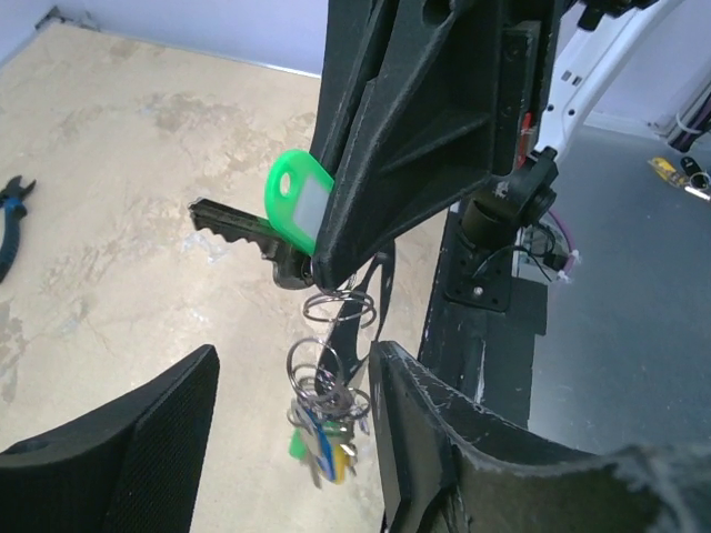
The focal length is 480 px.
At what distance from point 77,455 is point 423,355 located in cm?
45.8

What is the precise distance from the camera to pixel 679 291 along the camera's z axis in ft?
1.867

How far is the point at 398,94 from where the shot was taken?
0.445ft

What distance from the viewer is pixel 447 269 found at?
0.559m

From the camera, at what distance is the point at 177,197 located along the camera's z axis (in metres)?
0.588

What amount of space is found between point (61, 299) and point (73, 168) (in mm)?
200

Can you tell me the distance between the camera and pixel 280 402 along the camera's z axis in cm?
45.9

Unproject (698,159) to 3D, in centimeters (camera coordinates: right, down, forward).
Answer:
(48.0, -15.1, 70.0)

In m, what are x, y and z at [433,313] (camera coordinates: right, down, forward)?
(0.084, 0.051, 0.528)

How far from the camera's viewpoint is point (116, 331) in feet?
1.584

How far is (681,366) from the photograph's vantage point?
0.515 m

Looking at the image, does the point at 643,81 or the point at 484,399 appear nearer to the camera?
the point at 484,399

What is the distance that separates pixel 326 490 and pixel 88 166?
49.6cm

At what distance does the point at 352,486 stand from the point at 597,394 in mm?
259

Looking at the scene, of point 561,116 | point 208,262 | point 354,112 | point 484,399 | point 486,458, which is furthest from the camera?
point 208,262

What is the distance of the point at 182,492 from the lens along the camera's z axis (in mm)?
103

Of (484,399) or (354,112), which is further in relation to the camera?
(484,399)
